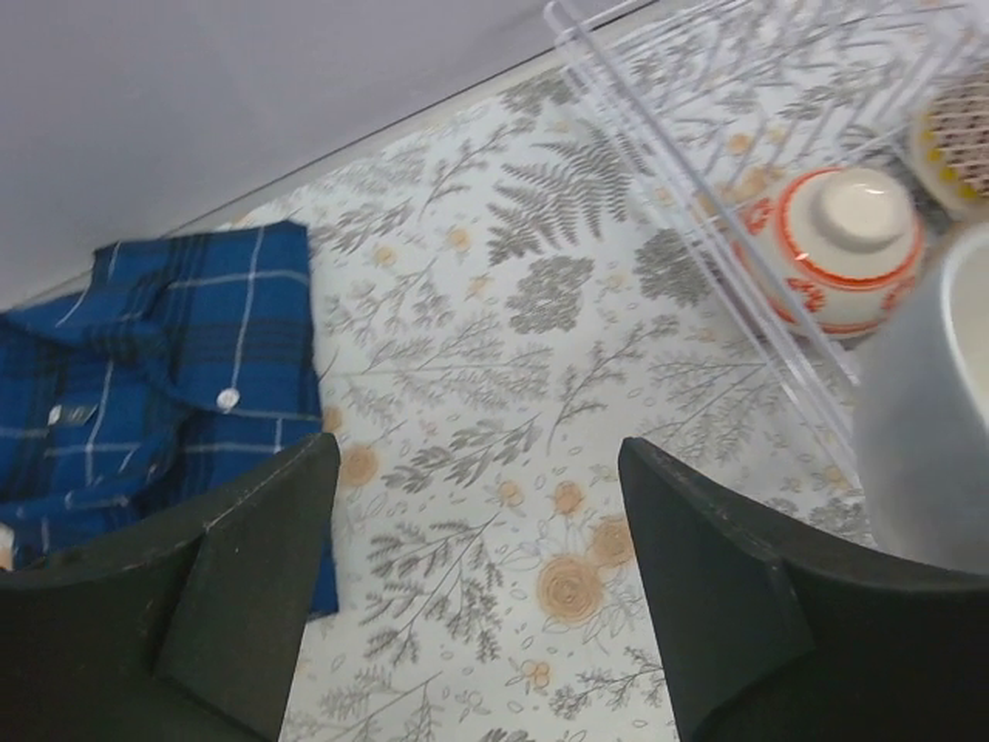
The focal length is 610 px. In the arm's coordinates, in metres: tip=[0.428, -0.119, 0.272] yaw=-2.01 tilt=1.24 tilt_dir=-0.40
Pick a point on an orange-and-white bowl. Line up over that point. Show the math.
Orange-and-white bowl: pixel (836, 231)
Where the gripper would land: (525, 545)
Gap right in the image ≈ 0.181 m
Gap up in the image ≈ 0.157 m
Image right, in the arm's axes = (cos(yaw), sin(yaw)) = (cos(-2.01), sin(-2.01)) = (-0.425, -0.905)
Image up, in the arm's axes = (-sin(yaw), cos(yaw)) = (0.905, -0.425)
Move = gap right × image right + gap up × image up = 0.181 × (-0.425, -0.905) + 0.157 × (0.905, -0.425) = (0.065, -0.231) m
New position = tip + move = (0.428, -0.119) + (0.065, -0.231) = (0.493, -0.350) m
Length of the move = √(0.065² + (-0.231)²) = 0.240 m
Lined up to begin with (within 0.02 m)? 0.240 ≥ 0.02, so no
